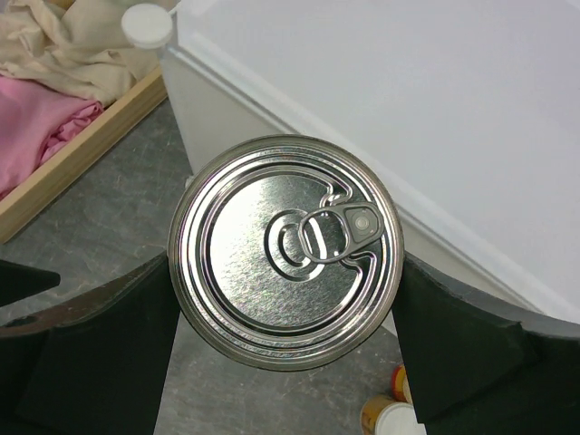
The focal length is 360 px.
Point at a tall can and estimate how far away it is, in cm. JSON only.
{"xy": [286, 251], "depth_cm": 12.6}
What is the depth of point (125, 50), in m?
0.524
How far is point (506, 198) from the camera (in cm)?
25.7
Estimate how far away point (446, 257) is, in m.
0.252
